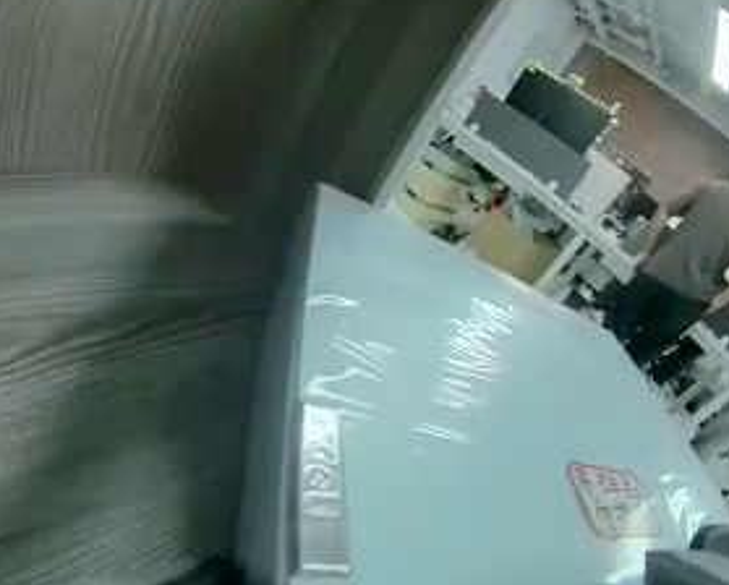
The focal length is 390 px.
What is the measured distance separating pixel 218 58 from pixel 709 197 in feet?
6.822

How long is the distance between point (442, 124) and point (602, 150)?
0.963m

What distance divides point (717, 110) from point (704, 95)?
0.745 feet

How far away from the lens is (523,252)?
6.691 ft

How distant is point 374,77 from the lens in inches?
8.25

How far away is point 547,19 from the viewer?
12.633ft

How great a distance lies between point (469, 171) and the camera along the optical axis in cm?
264.3

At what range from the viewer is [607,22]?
12.121ft

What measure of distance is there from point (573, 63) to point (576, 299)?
339.7 cm

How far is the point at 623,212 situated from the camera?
1.876 metres

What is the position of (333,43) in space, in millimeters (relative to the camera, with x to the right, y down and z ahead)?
(-22, -146, 223)

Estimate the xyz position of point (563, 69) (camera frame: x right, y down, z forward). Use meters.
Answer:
(2.356, -2.961, 4.436)

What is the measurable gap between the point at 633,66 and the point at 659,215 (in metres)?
3.492

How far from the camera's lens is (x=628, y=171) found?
1.838 metres

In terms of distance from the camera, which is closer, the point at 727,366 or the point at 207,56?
the point at 207,56

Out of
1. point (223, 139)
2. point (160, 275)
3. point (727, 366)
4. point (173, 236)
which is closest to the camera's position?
point (160, 275)

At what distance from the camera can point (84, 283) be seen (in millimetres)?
173

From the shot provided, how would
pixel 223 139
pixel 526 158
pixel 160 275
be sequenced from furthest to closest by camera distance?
pixel 526 158, pixel 223 139, pixel 160 275

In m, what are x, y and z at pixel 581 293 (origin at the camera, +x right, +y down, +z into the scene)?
(1.677, -0.039, 2.797)

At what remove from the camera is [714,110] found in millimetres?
3206

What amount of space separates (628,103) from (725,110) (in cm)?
109.3

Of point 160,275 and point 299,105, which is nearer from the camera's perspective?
point 160,275

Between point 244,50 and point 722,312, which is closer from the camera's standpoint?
point 244,50
